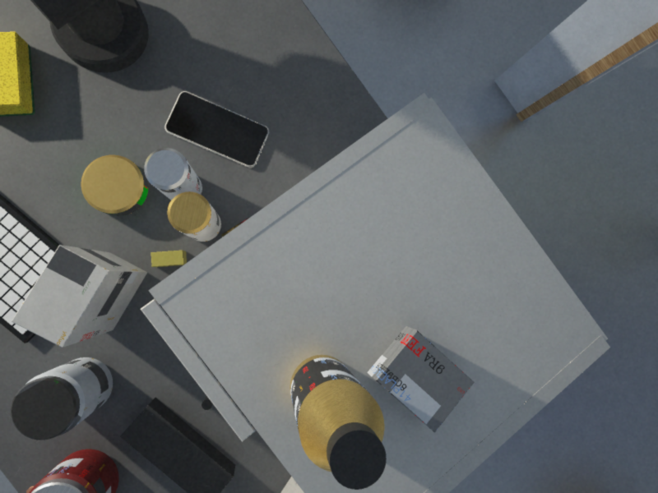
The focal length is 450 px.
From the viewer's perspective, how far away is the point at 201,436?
2.197 ft

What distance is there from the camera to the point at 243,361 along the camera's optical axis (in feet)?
1.268

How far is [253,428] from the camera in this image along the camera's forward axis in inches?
15.16

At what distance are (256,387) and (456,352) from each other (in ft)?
0.596

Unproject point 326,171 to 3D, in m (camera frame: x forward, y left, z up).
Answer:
(0.407, 0.002, 0.067)

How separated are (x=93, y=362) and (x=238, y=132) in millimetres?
395

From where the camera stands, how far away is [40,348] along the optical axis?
2.138ft

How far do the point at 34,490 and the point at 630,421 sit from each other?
1884 millimetres

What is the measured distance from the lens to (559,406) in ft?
5.384

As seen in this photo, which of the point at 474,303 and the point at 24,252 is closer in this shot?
the point at 474,303

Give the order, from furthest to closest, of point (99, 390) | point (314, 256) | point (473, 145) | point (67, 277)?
point (473, 145), point (99, 390), point (67, 277), point (314, 256)

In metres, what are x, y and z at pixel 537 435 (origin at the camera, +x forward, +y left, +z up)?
(1.622, -0.745, -0.677)

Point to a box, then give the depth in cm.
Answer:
[421,377], 37.5 cm

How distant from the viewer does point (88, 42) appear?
651mm

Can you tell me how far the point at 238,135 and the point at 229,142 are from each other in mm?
18

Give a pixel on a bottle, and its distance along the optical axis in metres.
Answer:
[338,421], 0.256 metres

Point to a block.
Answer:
[169,258]

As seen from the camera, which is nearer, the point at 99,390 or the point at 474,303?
the point at 474,303

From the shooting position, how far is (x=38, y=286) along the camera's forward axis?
1.643 feet

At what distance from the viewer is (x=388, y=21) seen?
5.412ft
